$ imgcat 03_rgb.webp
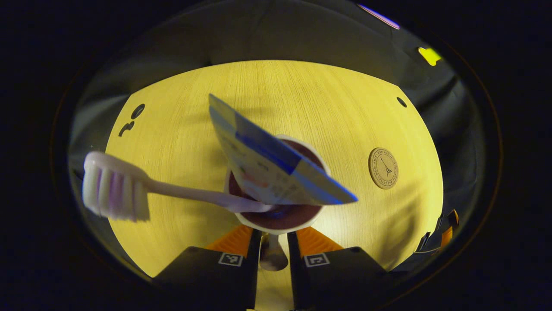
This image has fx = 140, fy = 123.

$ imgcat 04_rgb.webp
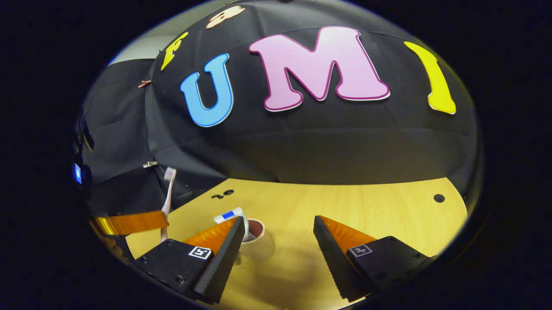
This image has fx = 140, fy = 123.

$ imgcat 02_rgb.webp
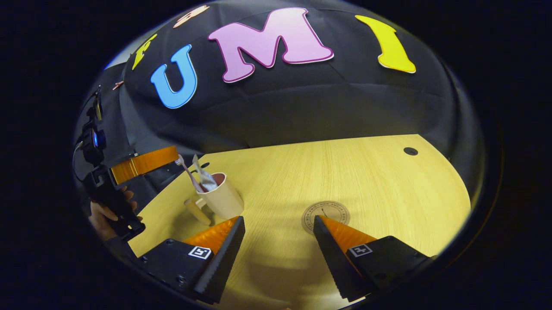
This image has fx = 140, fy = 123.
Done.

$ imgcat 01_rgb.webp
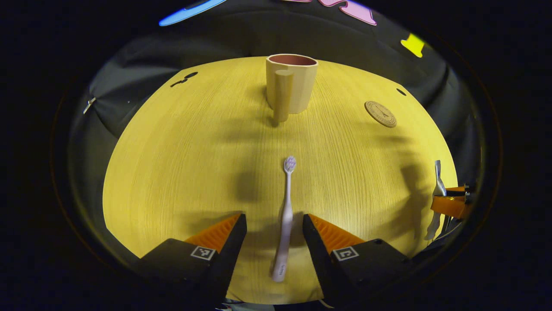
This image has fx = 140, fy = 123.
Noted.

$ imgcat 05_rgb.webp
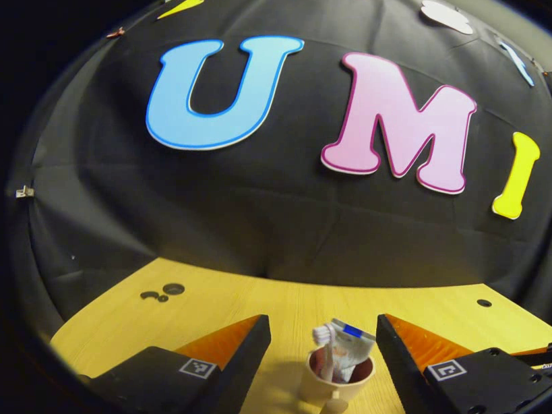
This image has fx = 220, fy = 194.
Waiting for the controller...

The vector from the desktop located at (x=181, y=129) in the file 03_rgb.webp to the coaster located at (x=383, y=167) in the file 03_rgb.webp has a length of 390 mm.
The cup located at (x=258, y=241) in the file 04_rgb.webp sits 195 mm from the camera.
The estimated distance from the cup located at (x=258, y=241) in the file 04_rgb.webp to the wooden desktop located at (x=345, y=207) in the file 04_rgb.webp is 266 mm.
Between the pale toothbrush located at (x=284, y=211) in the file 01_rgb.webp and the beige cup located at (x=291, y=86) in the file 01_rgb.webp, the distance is 156 mm.
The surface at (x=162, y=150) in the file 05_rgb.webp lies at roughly 404 mm from the camera.
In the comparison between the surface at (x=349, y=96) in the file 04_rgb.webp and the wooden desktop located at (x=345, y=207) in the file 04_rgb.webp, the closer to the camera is the surface at (x=349, y=96) in the file 04_rgb.webp.
